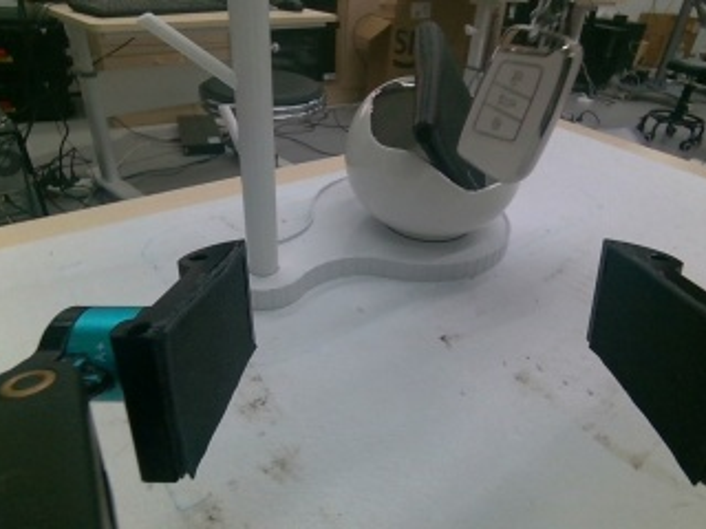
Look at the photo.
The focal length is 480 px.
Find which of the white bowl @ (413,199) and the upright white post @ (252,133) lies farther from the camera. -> The white bowl.
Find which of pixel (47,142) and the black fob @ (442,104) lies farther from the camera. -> Pixel (47,142).
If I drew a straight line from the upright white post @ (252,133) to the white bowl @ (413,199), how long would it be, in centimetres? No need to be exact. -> 11 cm.
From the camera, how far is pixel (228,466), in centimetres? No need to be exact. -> 22 cm.
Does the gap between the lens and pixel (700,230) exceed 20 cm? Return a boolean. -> True
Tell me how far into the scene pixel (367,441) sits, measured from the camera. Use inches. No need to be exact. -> 9 in.
